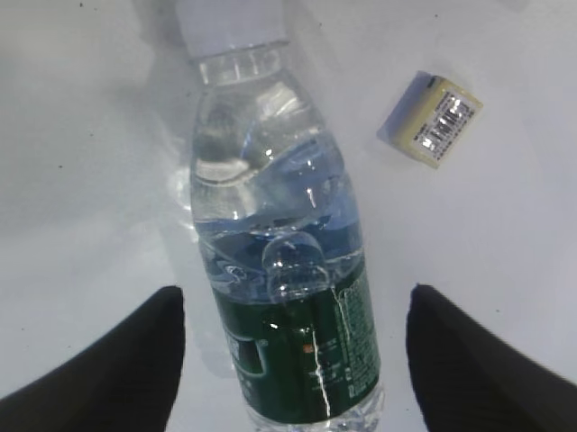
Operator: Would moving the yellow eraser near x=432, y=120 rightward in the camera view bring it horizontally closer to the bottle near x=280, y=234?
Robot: no
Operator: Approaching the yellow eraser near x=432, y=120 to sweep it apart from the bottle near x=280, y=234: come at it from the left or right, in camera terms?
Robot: left
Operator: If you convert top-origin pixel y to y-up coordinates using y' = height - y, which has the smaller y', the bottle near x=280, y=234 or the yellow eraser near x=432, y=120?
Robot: the bottle
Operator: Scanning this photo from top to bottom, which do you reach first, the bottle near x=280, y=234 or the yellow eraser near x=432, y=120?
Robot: the yellow eraser
